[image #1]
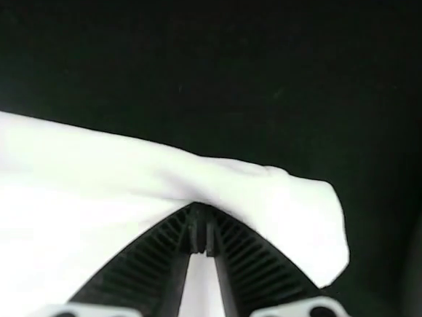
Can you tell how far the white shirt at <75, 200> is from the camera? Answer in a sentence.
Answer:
The image puts the white shirt at <75, 200> at a depth of 13.3 centimeters.
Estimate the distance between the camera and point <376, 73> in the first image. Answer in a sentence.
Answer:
Seen from the camera, point <376, 73> in the first image lies at a depth of 13.1 centimeters.
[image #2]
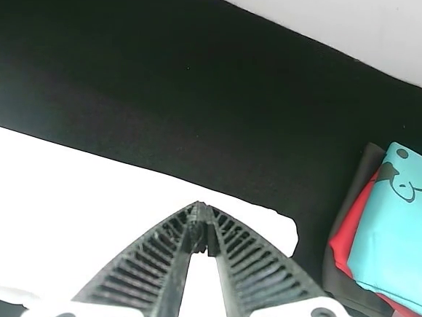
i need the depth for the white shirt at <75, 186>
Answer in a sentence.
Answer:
In this image, the depth of the white shirt at <75, 186> is roughly 31.1 centimeters.
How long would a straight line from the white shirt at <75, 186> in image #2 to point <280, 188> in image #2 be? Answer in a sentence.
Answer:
The direct distance between the white shirt at <75, 186> in image #2 and point <280, 188> in image #2 works out to 19.7 centimeters.
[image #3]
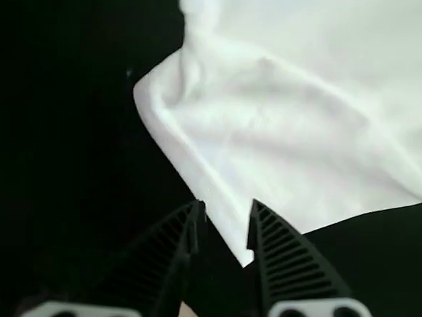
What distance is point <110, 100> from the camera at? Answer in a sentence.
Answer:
The image puts point <110, 100> at a depth of 16.5 centimeters.
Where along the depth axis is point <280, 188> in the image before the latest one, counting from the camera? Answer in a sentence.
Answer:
The distance between the lens and point <280, 188> in the image before the latest one is 32.7 centimeters.
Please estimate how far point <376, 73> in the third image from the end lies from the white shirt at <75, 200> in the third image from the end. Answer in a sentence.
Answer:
The segment joining point <376, 73> in the third image from the end and the white shirt at <75, 200> in the third image from the end has a length of 13.1 centimeters.
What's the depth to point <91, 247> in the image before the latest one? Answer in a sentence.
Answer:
Point <91, 247> in the image before the latest one sits 29.7 centimeters from the camera.
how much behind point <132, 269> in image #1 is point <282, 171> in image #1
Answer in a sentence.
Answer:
The front-to-back separation from point <132, 269> in image #1 back to point <282, 171> in image #1 is 4.0 centimeters.
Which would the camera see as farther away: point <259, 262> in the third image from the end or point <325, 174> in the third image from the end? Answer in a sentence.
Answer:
Out of point <259, 262> in the third image from the end and point <325, 174> in the third image from the end, the one further from the camera is point <325, 174> in the third image from the end.
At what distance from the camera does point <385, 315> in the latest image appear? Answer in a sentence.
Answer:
Relative to the camera, point <385, 315> in the latest image sits at a depth of 22.7 centimeters.
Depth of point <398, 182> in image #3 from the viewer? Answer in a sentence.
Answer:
The camera is separated from point <398, 182> in image #3 by 17.4 centimeters.
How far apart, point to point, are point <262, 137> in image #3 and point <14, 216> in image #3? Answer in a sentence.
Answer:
The distance separating point <262, 137> in image #3 and point <14, 216> in image #3 is roughly 16.3 centimeters.
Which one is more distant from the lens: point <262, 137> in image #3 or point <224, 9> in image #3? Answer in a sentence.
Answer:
Depth comparison of point <262, 137> in image #3 and point <224, 9> in image #3: the farther is point <262, 137> in image #3.
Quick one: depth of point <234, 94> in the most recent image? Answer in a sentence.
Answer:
The z-distance from the camera to point <234, 94> in the most recent image is 16.1 centimeters.
